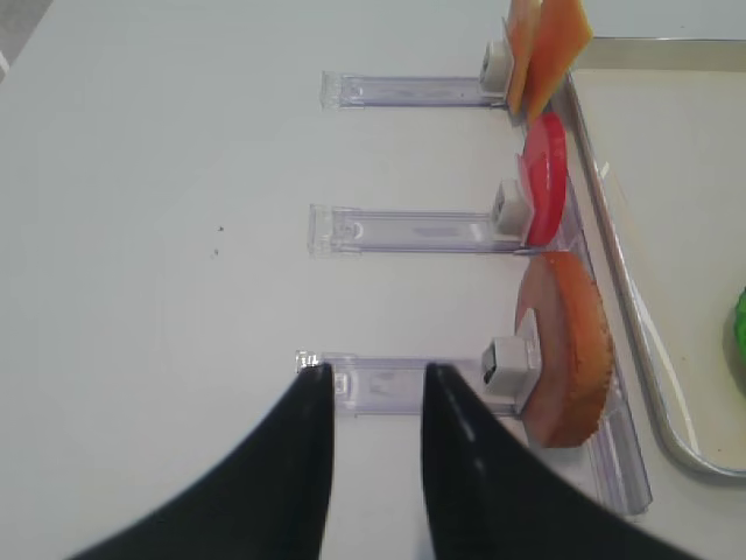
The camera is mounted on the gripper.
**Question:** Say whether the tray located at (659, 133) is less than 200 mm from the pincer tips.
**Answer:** No

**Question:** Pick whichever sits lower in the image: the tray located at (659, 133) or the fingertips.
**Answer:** The fingertips

